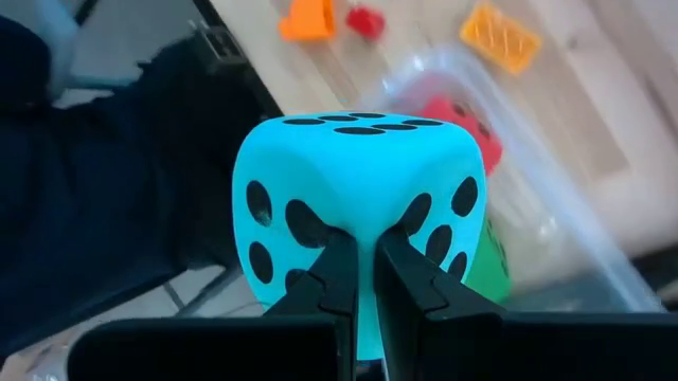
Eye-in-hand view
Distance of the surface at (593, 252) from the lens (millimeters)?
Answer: The camera is 346mm from the surface at (593, 252).
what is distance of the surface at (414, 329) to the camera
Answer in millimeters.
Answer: Close to 62mm.
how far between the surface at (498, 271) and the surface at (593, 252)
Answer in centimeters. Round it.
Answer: About 9cm apart.
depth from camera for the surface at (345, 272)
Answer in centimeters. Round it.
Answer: Roughly 7cm from the viewpoint.
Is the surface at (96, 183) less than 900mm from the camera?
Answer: Yes.
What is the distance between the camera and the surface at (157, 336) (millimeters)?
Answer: Close to 34mm.
